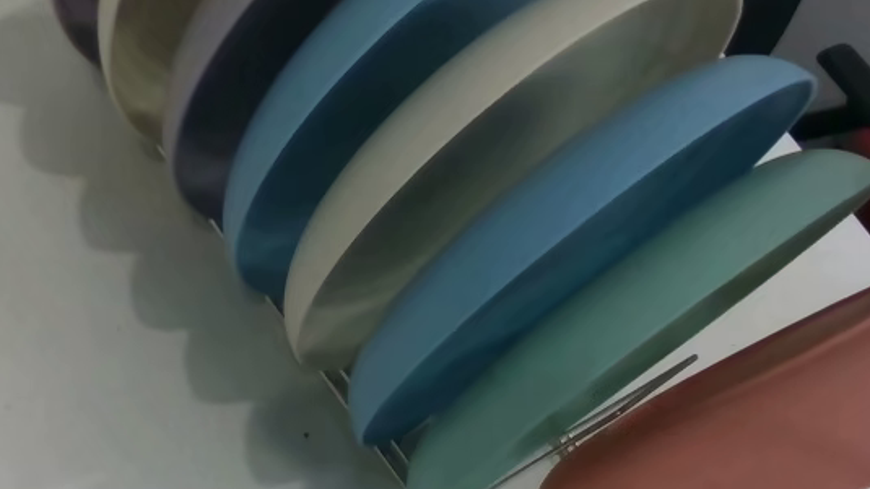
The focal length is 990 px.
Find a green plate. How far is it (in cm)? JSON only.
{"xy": [732, 242], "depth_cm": 25.4}
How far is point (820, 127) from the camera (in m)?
1.117
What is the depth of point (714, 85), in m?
0.261
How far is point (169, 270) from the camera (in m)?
0.401
